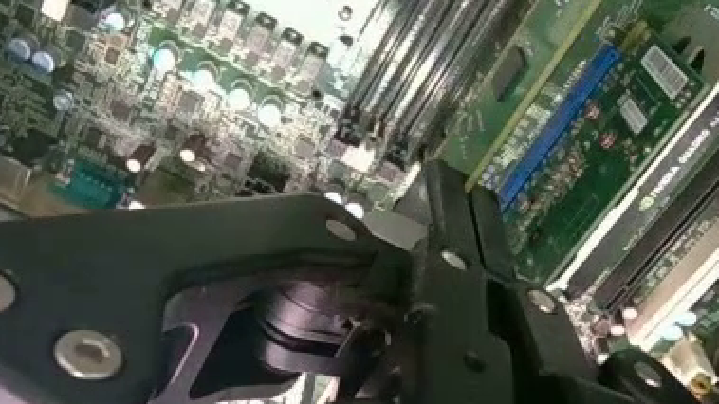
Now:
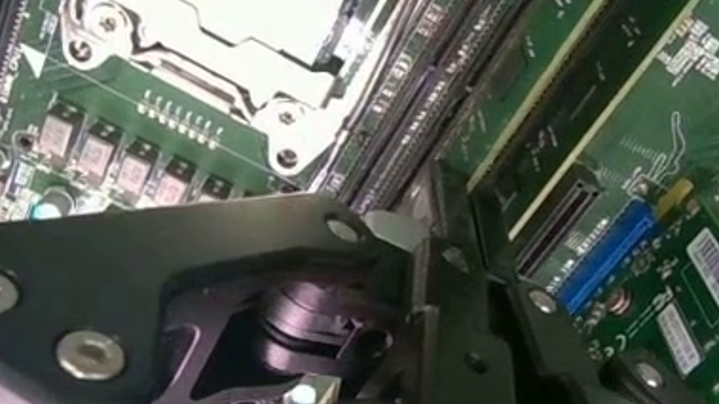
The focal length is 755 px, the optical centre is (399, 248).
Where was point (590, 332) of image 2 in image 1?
[573, 139]
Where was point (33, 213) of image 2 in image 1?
[149, 63]
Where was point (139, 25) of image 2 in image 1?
out of view
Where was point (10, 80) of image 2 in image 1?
out of view
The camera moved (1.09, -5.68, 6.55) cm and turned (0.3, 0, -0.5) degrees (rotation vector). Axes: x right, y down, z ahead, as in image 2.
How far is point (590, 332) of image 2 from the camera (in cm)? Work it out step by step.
Match in image 1: (573, 139)
Lens distortion: small
Corrected for the turn = (573, 139) rotated by (-0.3, 0, 0.5) degrees = (574, 145)
Disparity in y = 145 − 332 = -187 px
Pixels from centre = 145 − 248 = -103 px
Depth = (focal length × move down − pixels from centre × move ahead) / disparity = (755 × (-5.68) − (-103) × 6.55) / (-187) = (-4288.4 − (-674.65)) / (-187) = -3613.75 / (-187) = 19.3 cm
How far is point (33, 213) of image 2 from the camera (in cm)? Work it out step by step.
Match in image 1: (149, 63)
Lens distortion: small
Corrected for the turn = (149, 63) rotated by (-0.3, 0, 0.5) degrees = (151, 65)
Disparity in y = 65 − 213 = -148 px
Pixels from centre = 65 − 248 = -183 px
Depth = (focal length × move down − pixels from centre × move ahead) / disparity = (755 × (-5.68) − (-183) × 6.55) / (-148) = (-4288.4 − (-1198.65)) / (-148) = -3089.75 / (-148) = 20.9 cm
